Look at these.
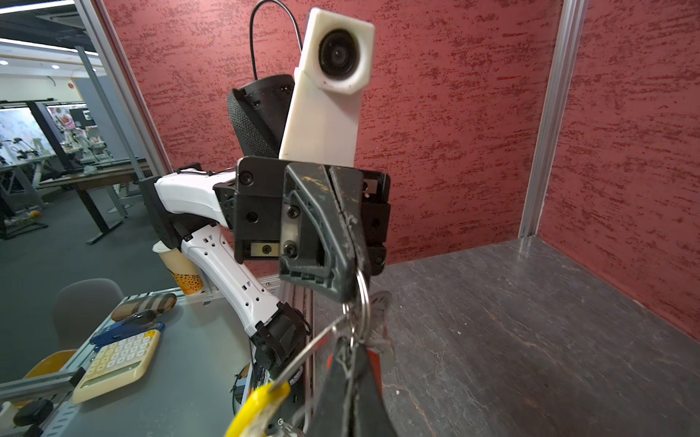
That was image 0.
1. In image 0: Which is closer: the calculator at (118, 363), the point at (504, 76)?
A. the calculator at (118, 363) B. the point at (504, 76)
A
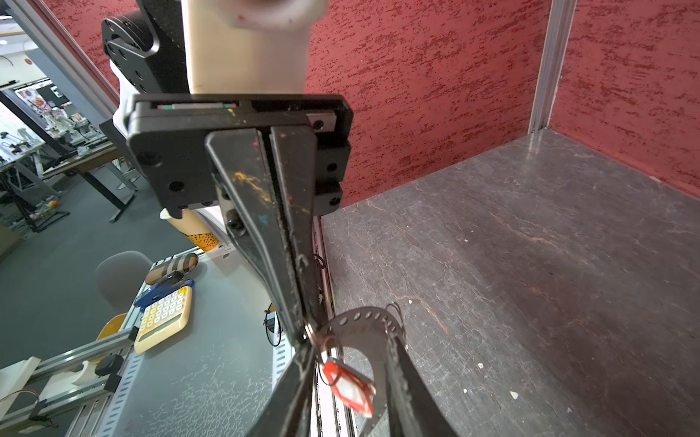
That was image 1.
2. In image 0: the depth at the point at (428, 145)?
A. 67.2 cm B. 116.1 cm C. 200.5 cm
A
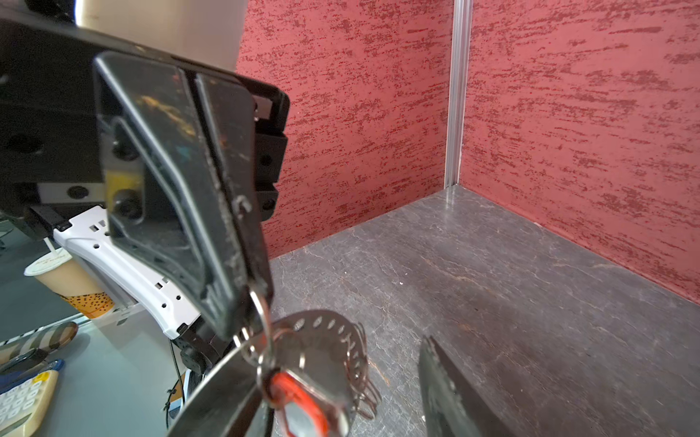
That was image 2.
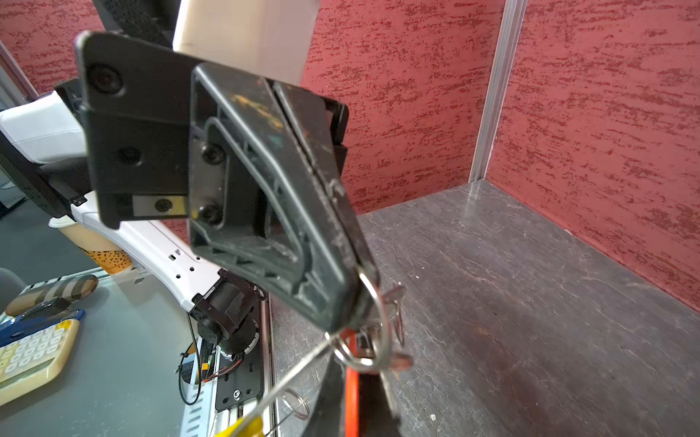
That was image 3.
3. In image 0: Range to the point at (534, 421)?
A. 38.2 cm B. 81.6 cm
A
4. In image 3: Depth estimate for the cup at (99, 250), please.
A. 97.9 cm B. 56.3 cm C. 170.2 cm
B
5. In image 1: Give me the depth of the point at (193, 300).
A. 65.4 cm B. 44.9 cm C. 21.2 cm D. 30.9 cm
A
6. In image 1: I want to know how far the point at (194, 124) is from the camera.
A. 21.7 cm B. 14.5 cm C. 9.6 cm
C
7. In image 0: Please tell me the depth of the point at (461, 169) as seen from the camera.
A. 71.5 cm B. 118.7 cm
A
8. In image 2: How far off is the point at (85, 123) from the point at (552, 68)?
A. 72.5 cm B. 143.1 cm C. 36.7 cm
A
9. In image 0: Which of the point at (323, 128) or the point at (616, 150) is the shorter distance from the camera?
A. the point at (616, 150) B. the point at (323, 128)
B
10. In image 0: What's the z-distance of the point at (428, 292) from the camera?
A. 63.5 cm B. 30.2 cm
A
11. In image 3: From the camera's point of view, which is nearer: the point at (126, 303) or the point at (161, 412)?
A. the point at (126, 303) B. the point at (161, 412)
B
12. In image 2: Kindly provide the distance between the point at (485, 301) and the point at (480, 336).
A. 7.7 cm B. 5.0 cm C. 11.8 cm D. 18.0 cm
A
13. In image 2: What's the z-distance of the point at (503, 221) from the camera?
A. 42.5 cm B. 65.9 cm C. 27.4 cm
B
